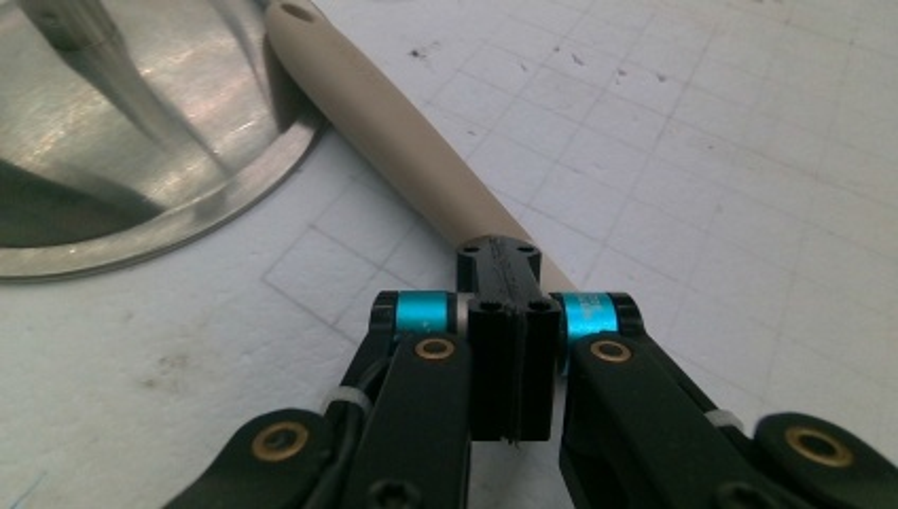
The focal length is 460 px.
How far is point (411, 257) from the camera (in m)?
0.125
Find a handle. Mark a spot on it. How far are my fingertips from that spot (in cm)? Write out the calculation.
Where the fingertips would meet: at (488, 285), depth: about 11.4 cm
Handle: at (403, 136), depth: about 11.7 cm
Forward = object depth - fingertip depth = 11.7 - 11.4 = 0.3 cm
Right of the fingertips: about -2.1 cm
Down from the fingertips: about -3.8 cm
Straight-line distance = sqrt(forward^2 + right^2 + down^2) = sqrt(0.3^2 + (-2.1)^2 + (-3.8)^2) = 4.4 cm
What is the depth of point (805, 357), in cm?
11.2
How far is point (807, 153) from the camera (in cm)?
14.7
